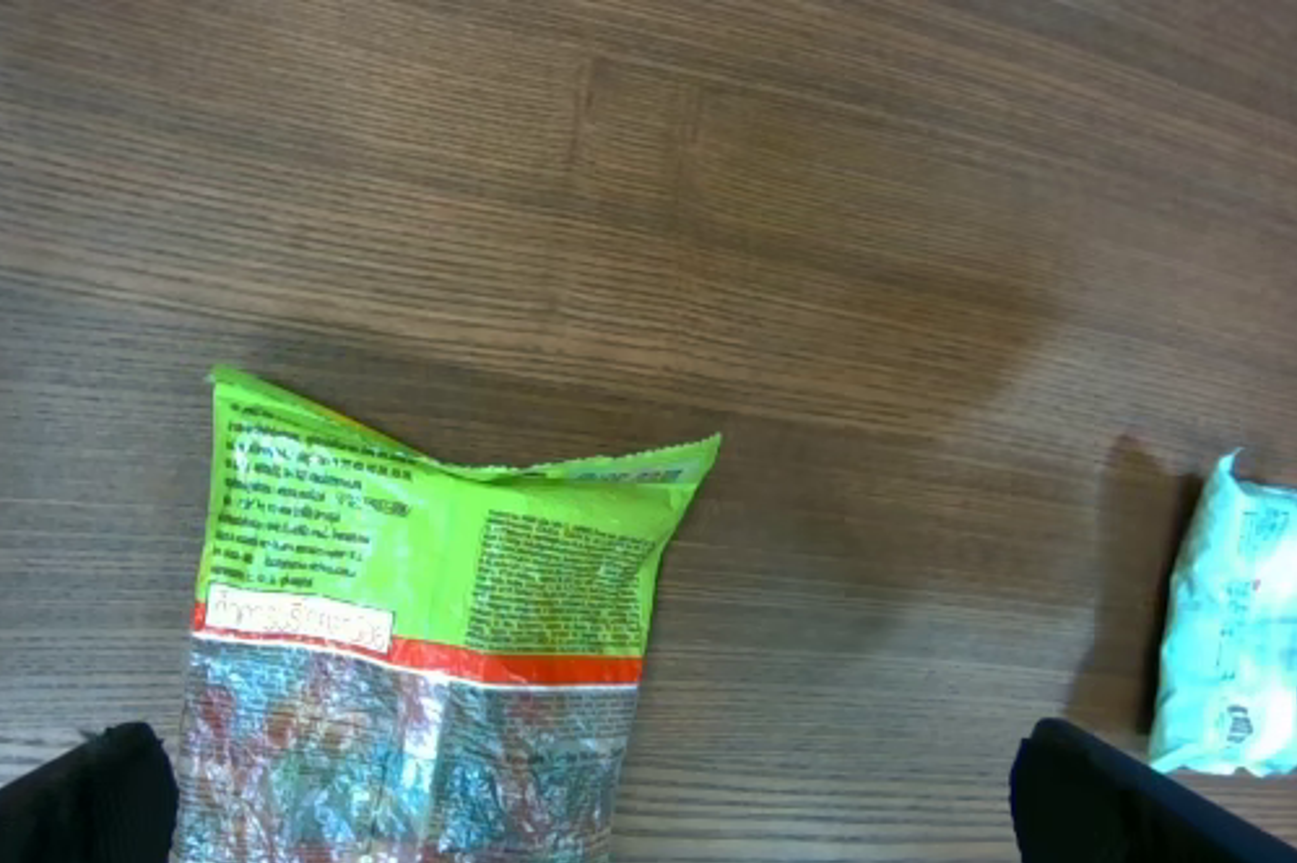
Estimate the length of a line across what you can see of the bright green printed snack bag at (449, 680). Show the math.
Real size ~ 12.6 cm
Opposite edges: (194, 650), (636, 702)
Size in the image = sqrt((636 - 194)**2 + (702 - 650)**2) = 445 px
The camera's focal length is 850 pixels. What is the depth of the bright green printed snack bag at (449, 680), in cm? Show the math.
Distance = focal length * real size / size in the image = 850 * 12.6 / 445 = 24.1 cm
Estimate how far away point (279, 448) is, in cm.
22.0
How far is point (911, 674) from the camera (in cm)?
30.7
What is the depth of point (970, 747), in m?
0.317
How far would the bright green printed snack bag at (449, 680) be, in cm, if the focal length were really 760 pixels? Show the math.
Distance = focal length * real size / size in the image = 760 * 12.6 / 445 = 21.5 cm
